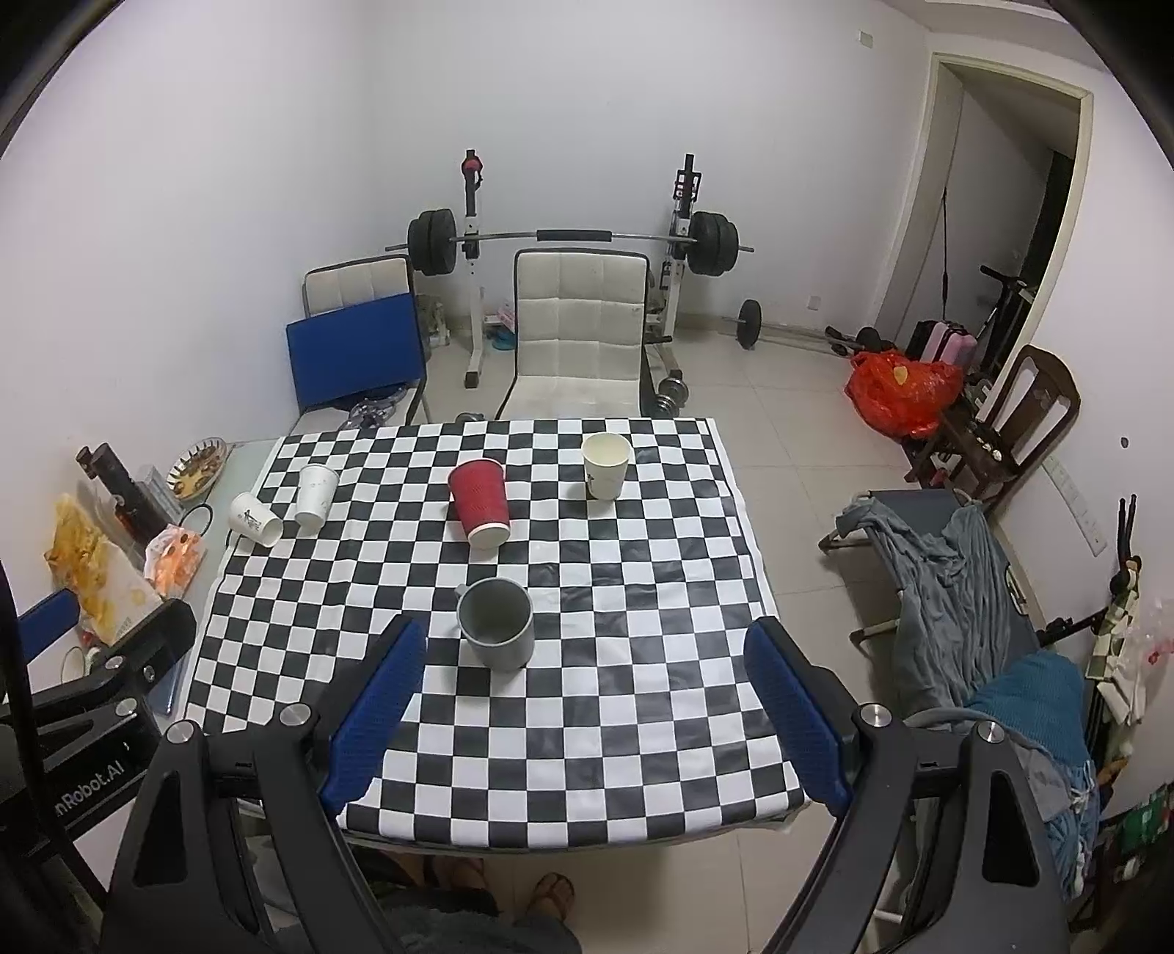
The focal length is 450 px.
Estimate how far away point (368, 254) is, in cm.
168.5
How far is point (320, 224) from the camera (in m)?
1.20
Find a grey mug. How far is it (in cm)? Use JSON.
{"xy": [495, 614], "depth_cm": 51.0}
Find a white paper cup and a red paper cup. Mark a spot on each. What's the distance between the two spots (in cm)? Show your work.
White paper cup: pixel (315, 481), depth ≈ 62.6 cm
Red paper cup: pixel (478, 481), depth ≈ 61.5 cm
Offset in the image plane ≈ 27.8 cm
Depth offset = 62.6 - 61.5 = 1.1 cm
Straight-line distance = √(offset in the image plane² + depth offset²) = √(27.8² + 1.1²) = 27.8 cm
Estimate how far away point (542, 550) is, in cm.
63.5
